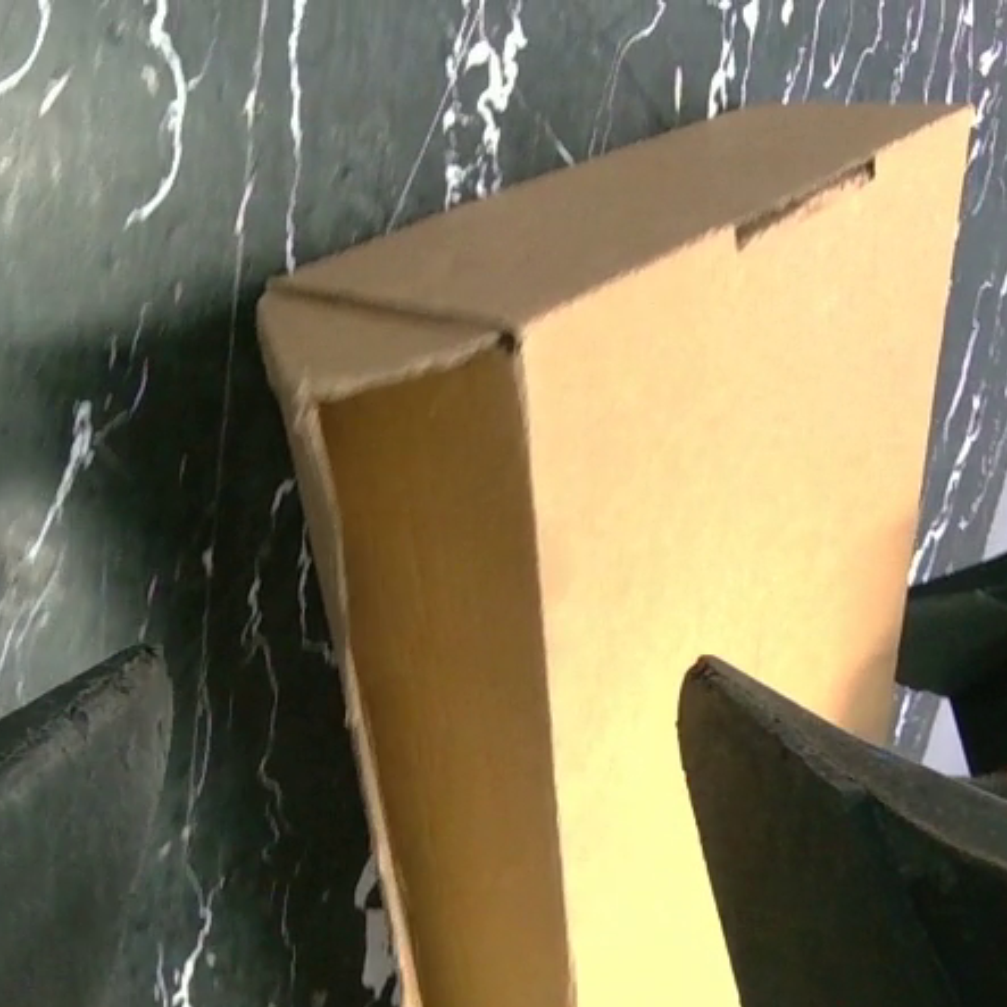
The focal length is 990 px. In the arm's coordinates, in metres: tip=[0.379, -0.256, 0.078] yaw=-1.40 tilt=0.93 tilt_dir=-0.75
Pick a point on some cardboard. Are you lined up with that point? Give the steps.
Cardboard: pixel (605, 373)
Going straight down, the gripper lands at: (197, 572)
Error right in the picture ≈ 0.038 m
Error up in the picture ≈ 0.041 m
Picture right, in the arm's axes = (cos(yaw), sin(yaw)) = (cos(-1.40), sin(-1.40)) = (0.170, -0.985)
Picture up, in the arm's axes = (-sin(yaw), cos(yaw)) = (0.985, 0.170)
Move = error right × picture right + error up × picture up = 0.038 × (0.170, -0.985) + 0.041 × (0.985, 0.170) = (0.047, -0.030) m
New position = tip + move = (0.379, -0.256) + (0.047, -0.030) = (0.426, -0.286) m
Distance to move = √(0.047² + (-0.030)²) = 0.056 m
Lined up (within 0.02 m)? 0.056 ≥ 0.02, so no
